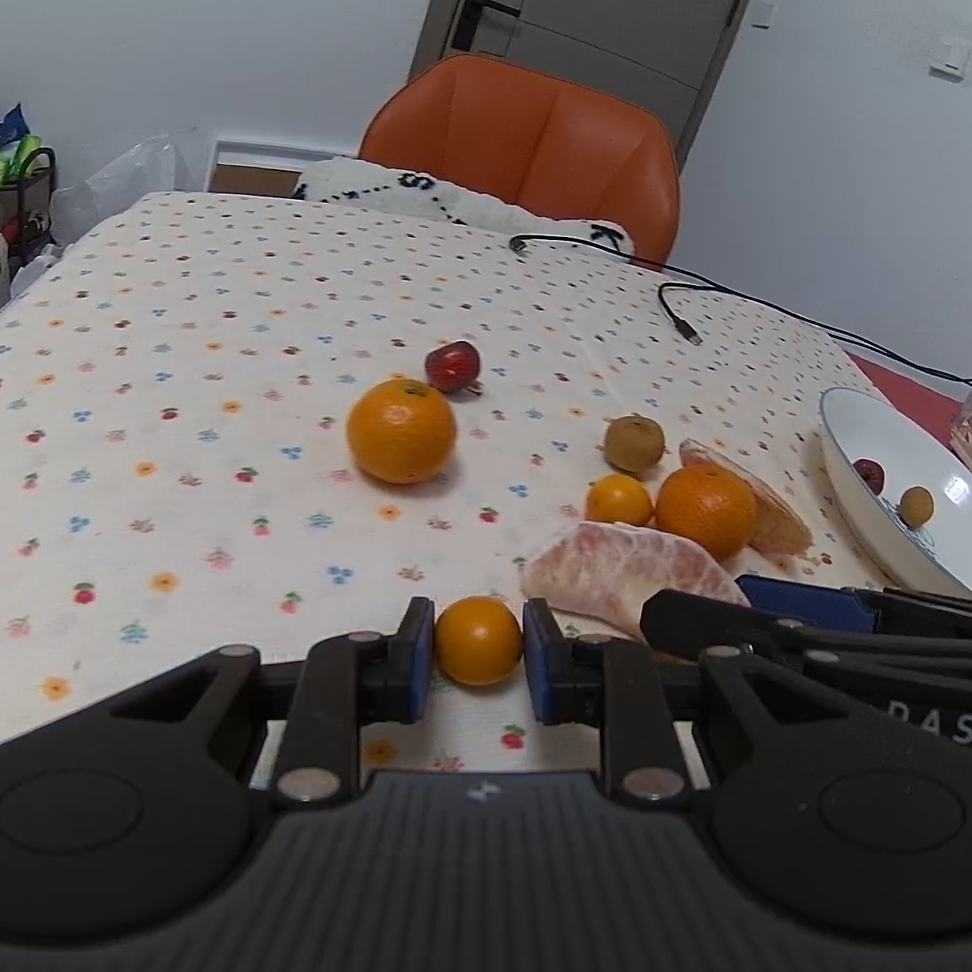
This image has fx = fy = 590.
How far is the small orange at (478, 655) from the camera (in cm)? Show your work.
Real size ≈ 2.5 cm
Opposite edges: (478, 596), (478, 688)
Size in the image = 688 − 596 = 92 px
Depth = focal length × real size ÷ size in the image = 590 × 2.5 ÷ 92 = 16.0 cm
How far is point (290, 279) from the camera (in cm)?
32.1
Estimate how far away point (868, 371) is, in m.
0.586
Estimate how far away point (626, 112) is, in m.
0.779
